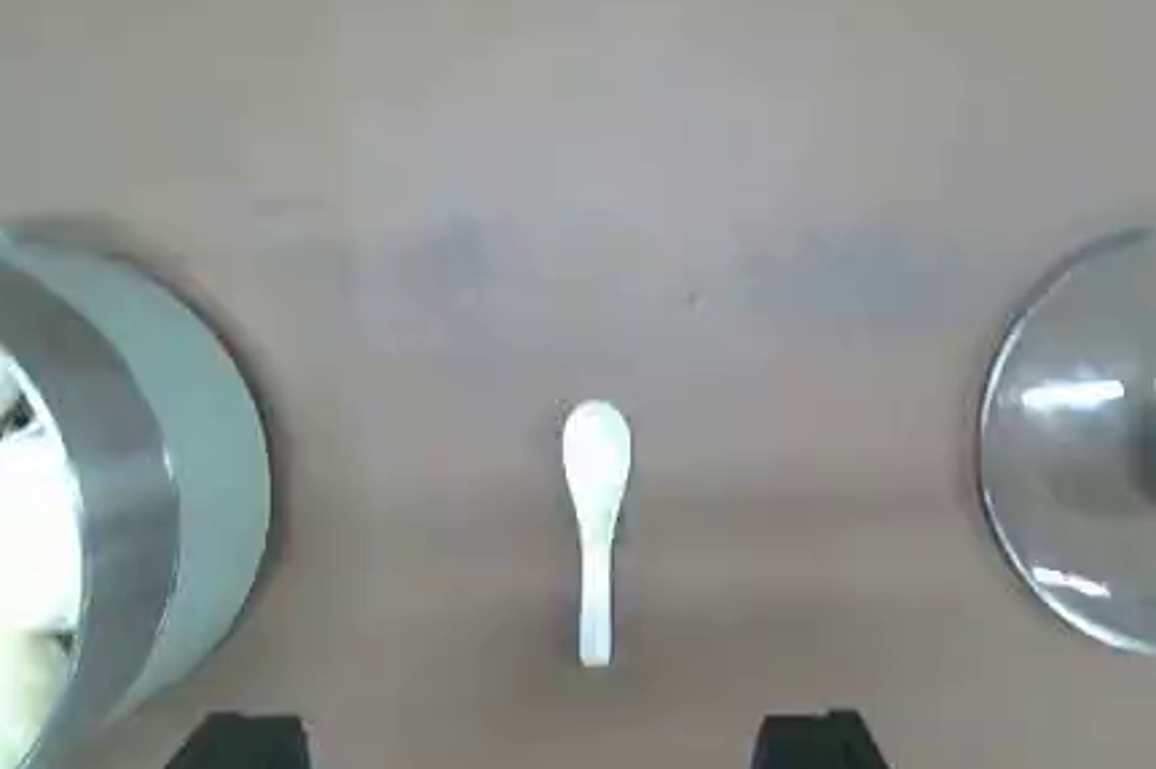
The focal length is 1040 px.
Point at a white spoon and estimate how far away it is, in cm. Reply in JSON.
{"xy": [594, 438], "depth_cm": 55.5}
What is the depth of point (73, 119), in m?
0.550
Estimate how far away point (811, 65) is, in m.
0.547
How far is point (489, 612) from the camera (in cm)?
57.1
